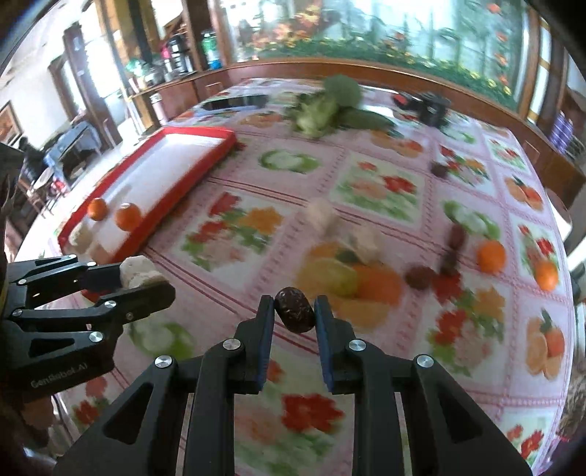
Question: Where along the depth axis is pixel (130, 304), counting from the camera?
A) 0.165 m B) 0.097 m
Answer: B

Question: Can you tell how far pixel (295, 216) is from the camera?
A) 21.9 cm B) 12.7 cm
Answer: A

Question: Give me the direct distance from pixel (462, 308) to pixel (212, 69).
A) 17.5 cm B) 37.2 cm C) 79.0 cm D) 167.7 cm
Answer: D

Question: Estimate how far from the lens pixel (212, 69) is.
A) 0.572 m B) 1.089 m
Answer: B

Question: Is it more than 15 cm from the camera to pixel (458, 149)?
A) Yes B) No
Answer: A

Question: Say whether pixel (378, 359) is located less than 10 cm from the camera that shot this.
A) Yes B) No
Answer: A

